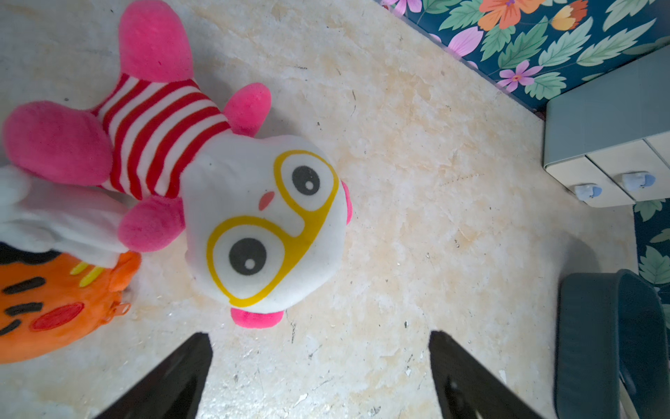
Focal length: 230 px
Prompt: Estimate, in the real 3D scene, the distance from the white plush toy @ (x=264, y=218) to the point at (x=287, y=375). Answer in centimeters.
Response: Just about 15.1 centimeters.

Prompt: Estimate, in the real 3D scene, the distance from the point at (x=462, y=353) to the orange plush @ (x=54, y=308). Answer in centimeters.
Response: Just about 19.3 centimeters.

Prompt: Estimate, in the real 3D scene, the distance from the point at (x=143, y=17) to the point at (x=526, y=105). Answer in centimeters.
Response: Just about 59.3 centimeters.

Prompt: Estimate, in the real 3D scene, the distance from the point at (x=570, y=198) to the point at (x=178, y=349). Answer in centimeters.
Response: Just about 62.0 centimeters.

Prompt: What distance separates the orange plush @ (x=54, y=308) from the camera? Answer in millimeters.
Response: Roughly 122 millimeters from the viewpoint.

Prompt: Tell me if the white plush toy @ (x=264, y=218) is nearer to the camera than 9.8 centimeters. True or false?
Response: False

